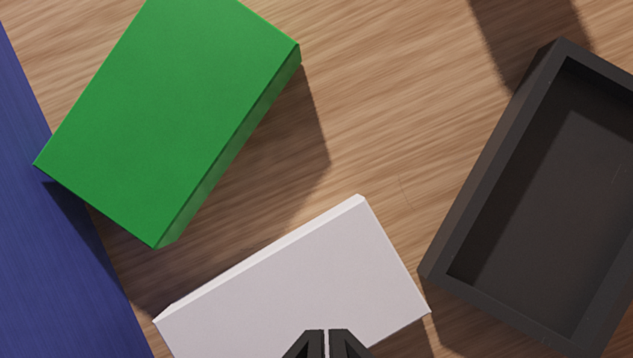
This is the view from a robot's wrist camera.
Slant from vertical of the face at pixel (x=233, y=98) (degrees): 90 degrees
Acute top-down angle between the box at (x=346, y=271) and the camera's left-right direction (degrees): 30 degrees
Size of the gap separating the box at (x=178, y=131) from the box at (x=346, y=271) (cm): 2.0 centimetres
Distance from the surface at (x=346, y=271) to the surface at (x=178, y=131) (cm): 7.3 centimetres
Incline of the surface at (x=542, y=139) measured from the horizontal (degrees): 0 degrees
